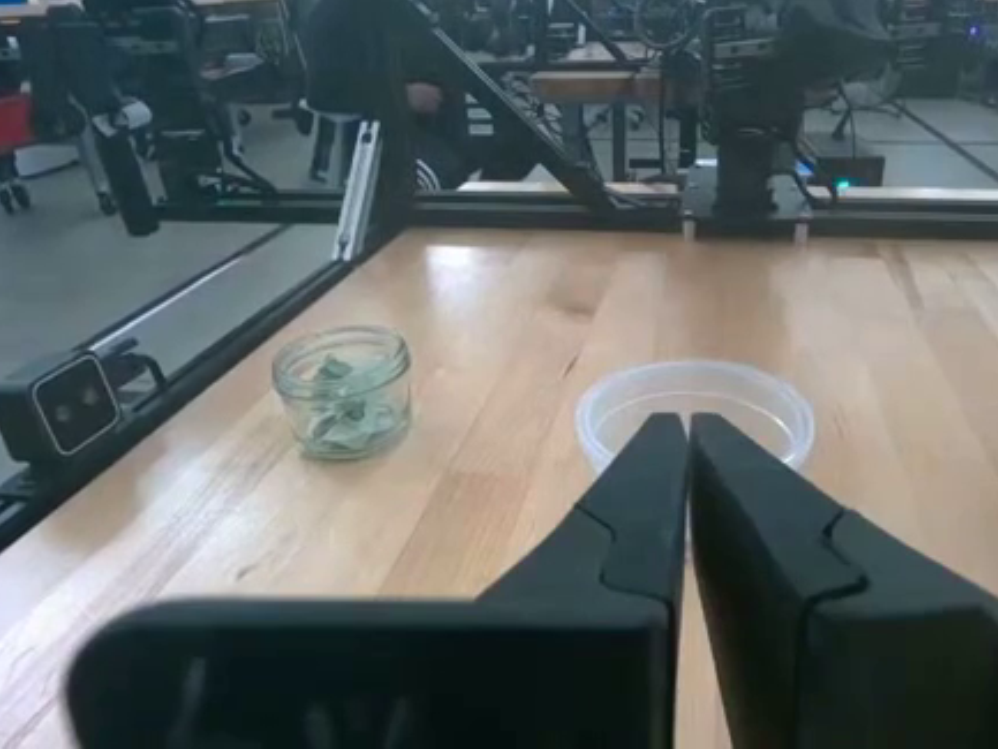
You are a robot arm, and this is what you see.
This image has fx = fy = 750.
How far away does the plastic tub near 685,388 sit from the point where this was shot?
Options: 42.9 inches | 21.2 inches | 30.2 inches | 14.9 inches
14.9 inches
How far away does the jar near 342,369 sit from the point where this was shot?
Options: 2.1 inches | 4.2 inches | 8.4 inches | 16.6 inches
16.6 inches
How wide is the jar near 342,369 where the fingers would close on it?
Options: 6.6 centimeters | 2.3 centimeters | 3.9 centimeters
6.6 centimeters
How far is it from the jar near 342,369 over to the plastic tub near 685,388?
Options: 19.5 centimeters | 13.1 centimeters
19.5 centimeters
